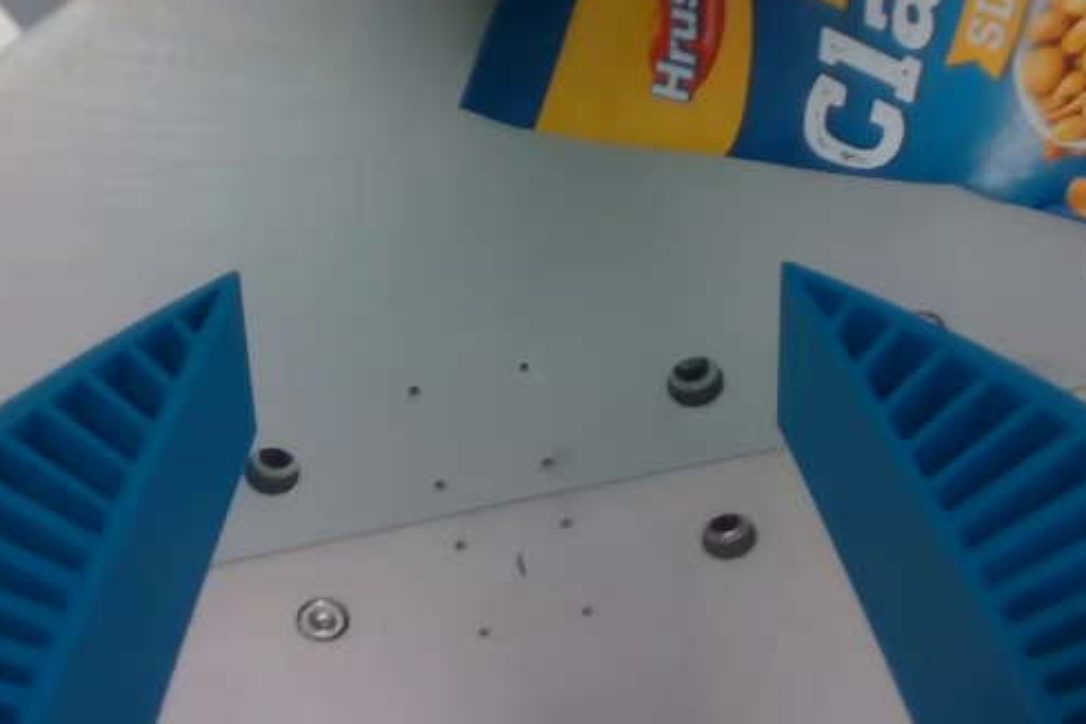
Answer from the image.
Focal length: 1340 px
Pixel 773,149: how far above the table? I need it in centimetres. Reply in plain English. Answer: Its height is 3.2 cm.
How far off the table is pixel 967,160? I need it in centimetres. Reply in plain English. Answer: It's 2.7 cm up.
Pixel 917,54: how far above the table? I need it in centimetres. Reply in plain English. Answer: Its height is 3.2 cm.
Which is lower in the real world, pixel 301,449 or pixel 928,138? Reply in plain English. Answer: It's pixel 301,449.
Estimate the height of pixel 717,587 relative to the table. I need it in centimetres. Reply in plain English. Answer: It's 0.0 cm up.
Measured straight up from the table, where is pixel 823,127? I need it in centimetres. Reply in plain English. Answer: It's 3.3 cm up.
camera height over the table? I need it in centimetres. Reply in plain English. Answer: It's 37.8 cm up.
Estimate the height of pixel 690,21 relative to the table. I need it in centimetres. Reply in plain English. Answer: Its height is 3.3 cm.
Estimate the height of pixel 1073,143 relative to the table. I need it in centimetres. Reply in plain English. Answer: It's 2.3 cm up.
